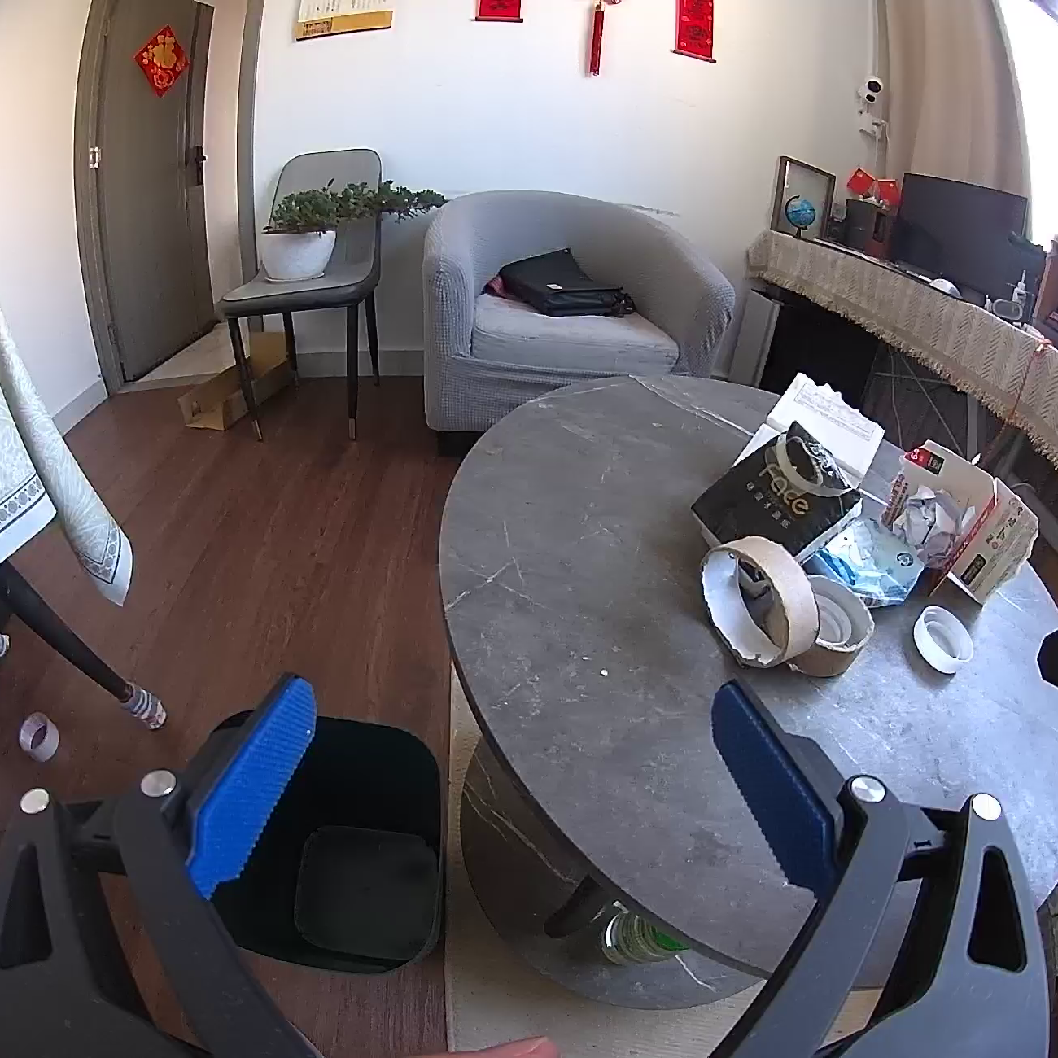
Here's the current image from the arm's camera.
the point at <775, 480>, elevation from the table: 2 inches
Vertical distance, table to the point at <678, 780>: 0 inches
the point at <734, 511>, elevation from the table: 1 inch
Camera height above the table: 6 inches
